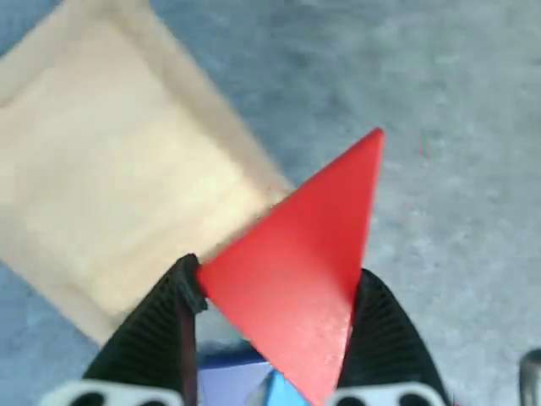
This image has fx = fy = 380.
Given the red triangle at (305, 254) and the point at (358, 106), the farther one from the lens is the point at (358, 106).
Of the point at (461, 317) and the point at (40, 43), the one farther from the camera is the point at (461, 317).
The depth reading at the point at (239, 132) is sixteen centimetres.
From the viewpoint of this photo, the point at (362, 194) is ten centimetres away.
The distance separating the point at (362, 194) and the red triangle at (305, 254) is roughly two centimetres.
